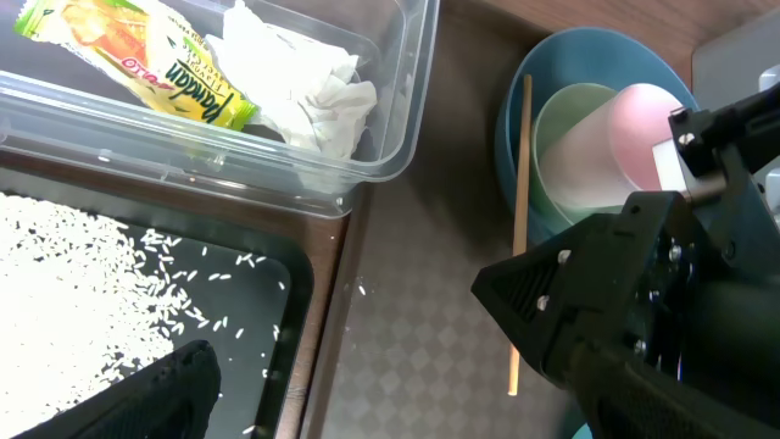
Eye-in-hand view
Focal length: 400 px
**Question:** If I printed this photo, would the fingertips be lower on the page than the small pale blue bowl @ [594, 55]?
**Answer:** Yes.

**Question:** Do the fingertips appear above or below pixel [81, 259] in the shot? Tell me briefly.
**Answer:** The fingertips appear below pixel [81, 259] in the shot.

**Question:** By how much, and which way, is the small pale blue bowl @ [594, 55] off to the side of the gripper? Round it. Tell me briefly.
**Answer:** Close to 0.17 meters right.

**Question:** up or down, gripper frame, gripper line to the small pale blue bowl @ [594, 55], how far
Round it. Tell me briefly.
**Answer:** 0.05 meters up.

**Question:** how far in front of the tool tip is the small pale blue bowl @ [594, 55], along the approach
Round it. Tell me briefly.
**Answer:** Looks like 0.29 meters.

